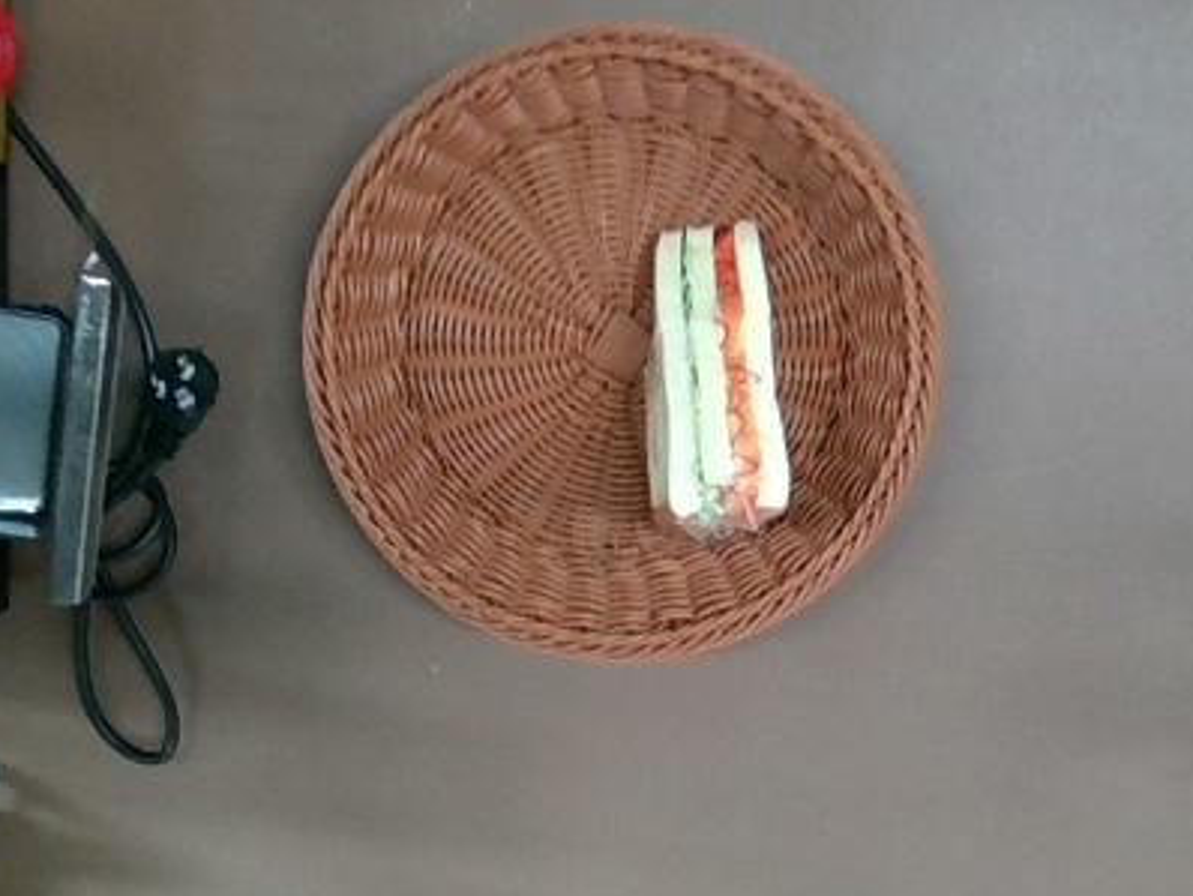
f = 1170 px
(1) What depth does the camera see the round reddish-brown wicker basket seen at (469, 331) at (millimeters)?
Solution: 570 millimeters
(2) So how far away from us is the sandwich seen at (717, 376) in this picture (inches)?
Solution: 19.7 inches
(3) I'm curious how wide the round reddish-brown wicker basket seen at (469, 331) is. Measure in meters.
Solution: 0.292 meters
